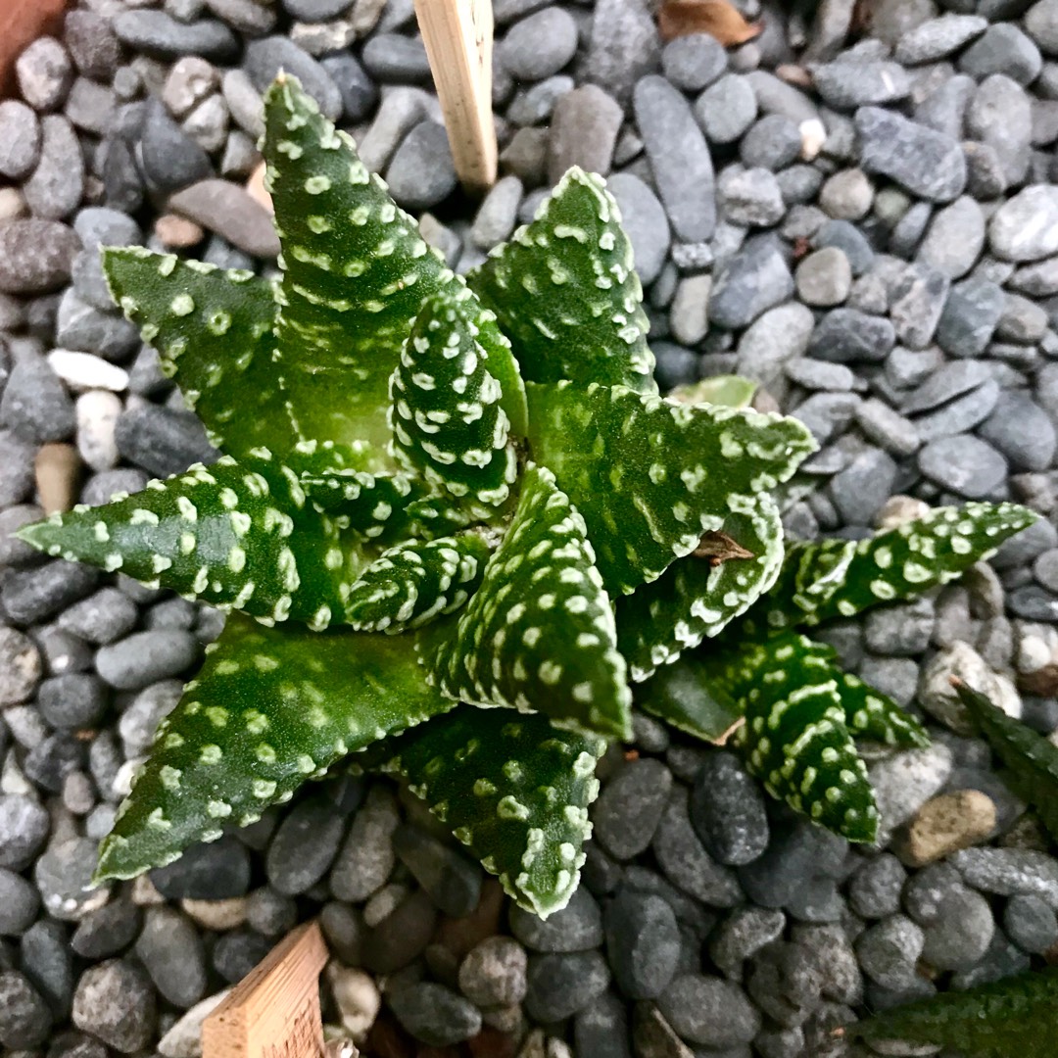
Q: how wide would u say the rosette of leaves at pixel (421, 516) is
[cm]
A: 7.1 centimetres, roughly.
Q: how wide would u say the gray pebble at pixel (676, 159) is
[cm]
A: 0.8 centimetres, roughly.
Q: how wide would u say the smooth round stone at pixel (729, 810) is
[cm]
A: 0.8 centimetres, roughly.
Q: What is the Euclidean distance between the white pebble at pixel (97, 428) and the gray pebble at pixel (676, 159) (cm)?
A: I get 8.0 centimetres.
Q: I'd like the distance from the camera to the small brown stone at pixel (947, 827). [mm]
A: The small brown stone at pixel (947, 827) sits about 154 millimetres away.
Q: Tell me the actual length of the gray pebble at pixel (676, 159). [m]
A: close to 0.021 metres
